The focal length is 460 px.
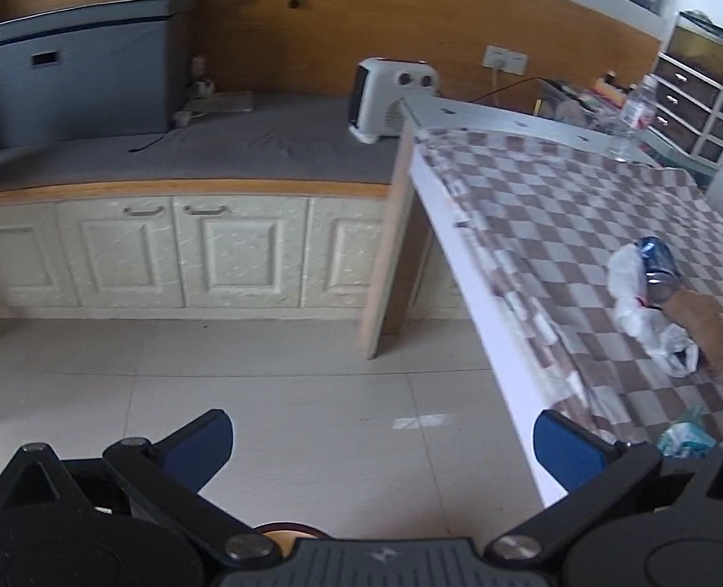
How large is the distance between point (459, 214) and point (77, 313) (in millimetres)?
1196

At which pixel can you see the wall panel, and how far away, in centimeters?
[383, 27], 129.9 centimeters

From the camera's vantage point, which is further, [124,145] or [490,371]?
[490,371]

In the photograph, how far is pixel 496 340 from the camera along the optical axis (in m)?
0.481

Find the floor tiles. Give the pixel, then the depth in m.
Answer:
(274, 412), 1.117 m

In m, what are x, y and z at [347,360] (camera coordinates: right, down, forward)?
(-0.041, 0.188, 1.275)

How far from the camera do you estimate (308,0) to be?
3.945 feet

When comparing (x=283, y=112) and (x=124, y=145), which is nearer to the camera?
(x=124, y=145)

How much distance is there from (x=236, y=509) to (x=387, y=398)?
0.495m

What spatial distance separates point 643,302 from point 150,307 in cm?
123.1

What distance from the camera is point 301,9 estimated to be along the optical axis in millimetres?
1221

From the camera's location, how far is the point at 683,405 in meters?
0.357

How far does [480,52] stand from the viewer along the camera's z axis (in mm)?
1387

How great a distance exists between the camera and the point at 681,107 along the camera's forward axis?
1.132 meters

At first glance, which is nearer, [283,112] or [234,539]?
[234,539]

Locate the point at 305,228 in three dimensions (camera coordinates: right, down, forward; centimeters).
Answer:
(-14.3, -16.4, 113.8)

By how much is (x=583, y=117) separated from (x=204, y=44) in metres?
1.232

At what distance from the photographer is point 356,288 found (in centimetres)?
130.5

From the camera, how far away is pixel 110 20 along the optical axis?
84.4 cm
